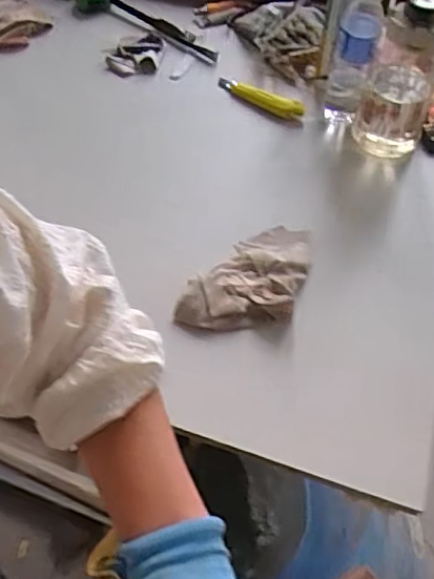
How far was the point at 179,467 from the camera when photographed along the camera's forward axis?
0.394m

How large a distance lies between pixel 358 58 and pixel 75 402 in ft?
2.391

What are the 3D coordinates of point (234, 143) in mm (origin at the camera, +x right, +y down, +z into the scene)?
(32, -259, 1037)

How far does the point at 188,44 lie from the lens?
1117mm

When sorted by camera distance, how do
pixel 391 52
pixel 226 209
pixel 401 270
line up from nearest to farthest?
pixel 401 270 → pixel 391 52 → pixel 226 209

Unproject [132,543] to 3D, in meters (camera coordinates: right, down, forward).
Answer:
(-0.051, 0.155, 0.376)

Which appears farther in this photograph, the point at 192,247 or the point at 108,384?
the point at 192,247

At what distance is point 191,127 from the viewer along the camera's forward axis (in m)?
1.063

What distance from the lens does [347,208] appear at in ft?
3.254

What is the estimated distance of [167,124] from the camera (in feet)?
3.546

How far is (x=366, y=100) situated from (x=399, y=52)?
4.16 inches

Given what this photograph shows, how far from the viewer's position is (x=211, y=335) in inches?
28.71

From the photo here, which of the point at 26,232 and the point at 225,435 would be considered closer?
the point at 26,232

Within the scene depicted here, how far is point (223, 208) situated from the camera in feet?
3.692

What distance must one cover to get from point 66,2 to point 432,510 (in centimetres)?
138.8

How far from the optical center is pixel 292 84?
3.475 ft

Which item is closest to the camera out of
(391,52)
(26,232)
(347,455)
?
(26,232)

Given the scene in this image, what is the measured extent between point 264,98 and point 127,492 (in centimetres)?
77.1

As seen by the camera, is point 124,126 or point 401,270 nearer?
point 401,270

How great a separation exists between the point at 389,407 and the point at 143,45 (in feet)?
2.623

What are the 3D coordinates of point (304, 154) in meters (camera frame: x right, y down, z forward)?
(0.147, -0.227, 0.986)

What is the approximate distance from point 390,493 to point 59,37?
0.989 m

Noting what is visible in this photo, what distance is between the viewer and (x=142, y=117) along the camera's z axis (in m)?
1.096
